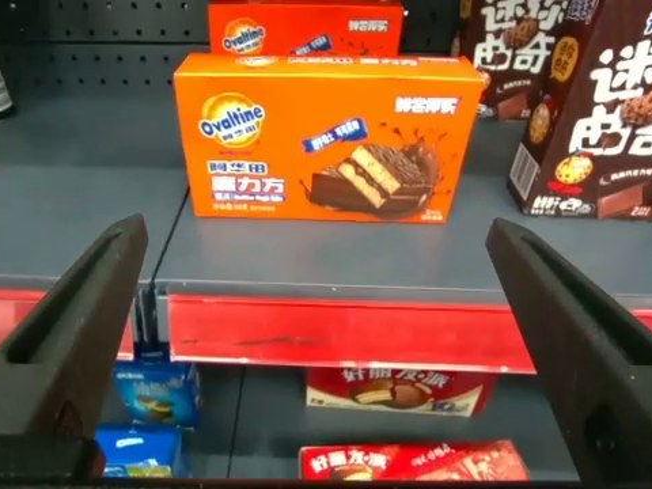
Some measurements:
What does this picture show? It shows a gripper in front of store shelves stocked with boxed snacks in orange, brown, red and blue packaging.
depth of the orange box at (x=325, y=136) 0.256m
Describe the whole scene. Packaged snacks stand on dark grey store shelves, with an orange Ovaltine box at the front of the upper shelf and brown boxes to its right. A red strip runs along the shelf's front edge, and red and blue packages sit on the shelf below. Two dark gripper fingers reach in from the left and right sides.
What is the true 3D distance from point (x=451, y=287) to the orange box at (x=325, y=136)? 0.112m
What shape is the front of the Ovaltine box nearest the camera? It is a wide rectangle.
Depth estimate for point (x=651, y=438), please. 0.070m
